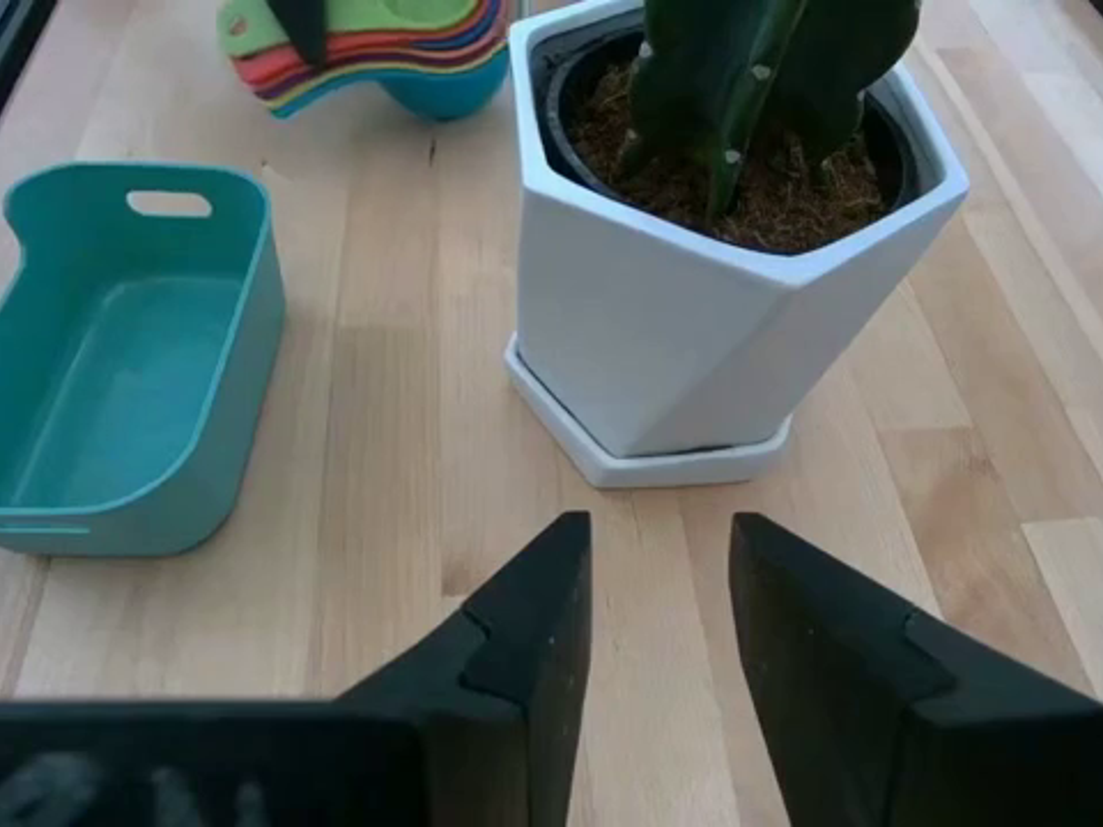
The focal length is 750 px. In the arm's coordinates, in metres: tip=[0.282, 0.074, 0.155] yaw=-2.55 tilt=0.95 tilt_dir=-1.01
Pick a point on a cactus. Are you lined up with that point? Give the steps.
Cactus: pixel (750, 88)
Going straight down, the gripper lands at: (613, 746)
Error right in the picture ≈ 0.027 m
Error up in the picture ≈ 0.121 m
Picture right, in the arm's axes = (cos(yaw), sin(yaw)) = (cos(-2.55), sin(-2.55)) = (-0.830, -0.558)
Picture up, in the arm's axes = (-sin(yaw), cos(yaw)) = (0.558, -0.830)
Move = error right * picture right + error up * picture up = 0.027 * (-0.830, -0.558) + 0.121 * (0.558, -0.830) = (0.045, -0.115) m
Target = tip + move = (0.282, 0.074) + (0.045, -0.115) = (0.327, -0.041) m
Distance to move = sqrt(0.045^2 + (-0.115)^2) = 0.123 m
Lined up (within 0.02 m)? 0.123 >= 0.02, so no
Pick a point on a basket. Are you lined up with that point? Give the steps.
Basket: pixel (86, 366)
Going straight down, the gripper lands at: (613, 746)
Error right in the picture ≈ -0.224 m
Error up in the picture ≈ 0.144 m
Picture right, in the arm's axes = (cos(yaw), sin(yaw)) = (cos(-2.55), sin(-2.55)) = (-0.830, -0.558)
Picture up, in the arm's axes = (-sin(yaw), cos(yaw)) = (0.558, -0.830)
Move = error right * picture right + error up * picture up = -0.224 * (-0.830, -0.558) + 0.144 * (0.558, -0.830) = (0.266, 0.005) m
Target = tip + move = (0.282, 0.074) + (0.266, 0.005) = (0.548, 0.079) m
Distance to move = sqrt(0.266^2 + 0.005^2) = 0.266 m
Lined up (within 0.02 m)? 0.266 >= 0.02, so no
